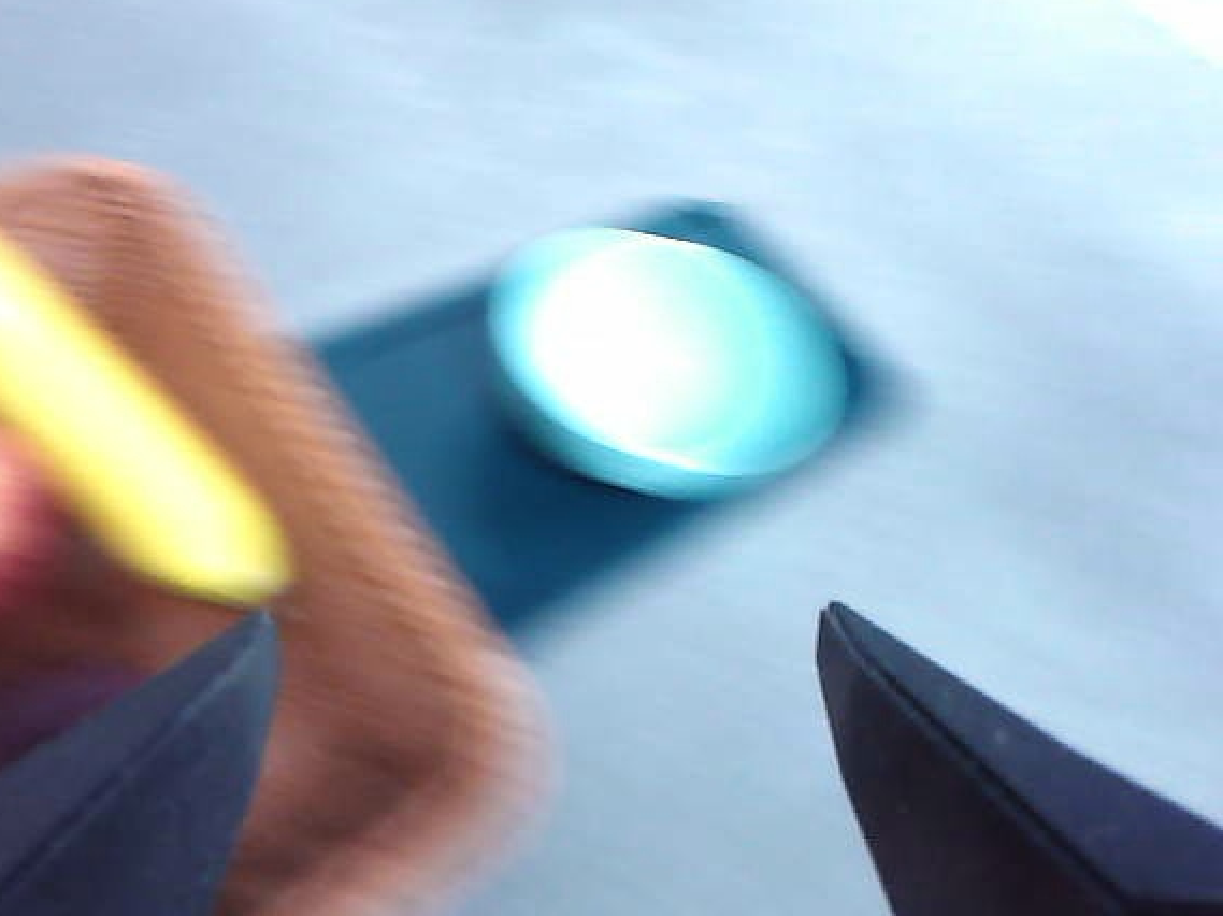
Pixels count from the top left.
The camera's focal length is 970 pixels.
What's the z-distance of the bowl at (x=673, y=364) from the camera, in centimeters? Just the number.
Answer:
43.0
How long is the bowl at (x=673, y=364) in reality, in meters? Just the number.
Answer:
0.180
